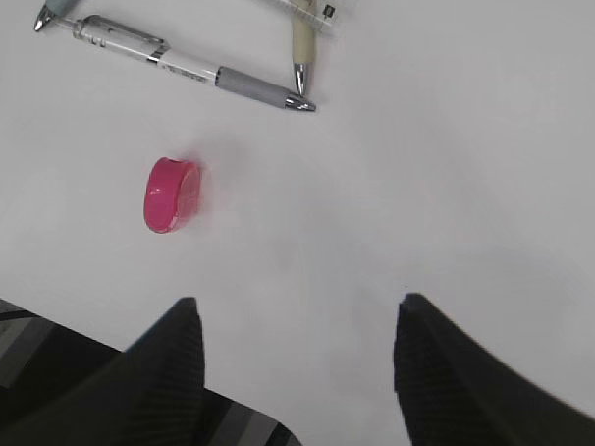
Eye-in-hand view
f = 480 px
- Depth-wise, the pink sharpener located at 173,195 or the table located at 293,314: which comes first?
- The pink sharpener
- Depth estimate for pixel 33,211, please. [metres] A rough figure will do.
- About 0.31 metres
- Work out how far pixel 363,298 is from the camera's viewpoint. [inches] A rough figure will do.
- About 12 inches
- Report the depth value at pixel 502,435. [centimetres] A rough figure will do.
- About 6 centimetres
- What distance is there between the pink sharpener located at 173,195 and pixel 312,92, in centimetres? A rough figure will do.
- About 9 centimetres
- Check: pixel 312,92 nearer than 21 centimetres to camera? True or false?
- False
